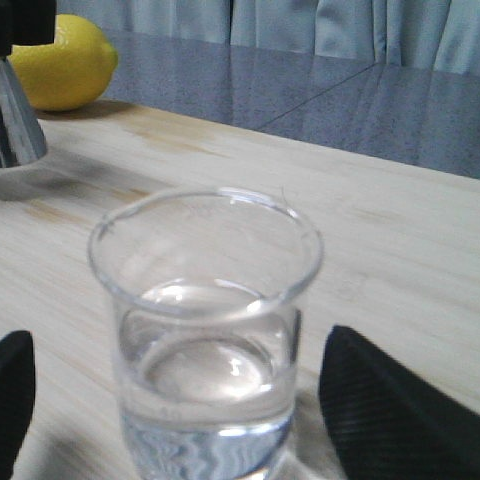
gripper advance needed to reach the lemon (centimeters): 25.4
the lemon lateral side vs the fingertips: left
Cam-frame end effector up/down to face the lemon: up
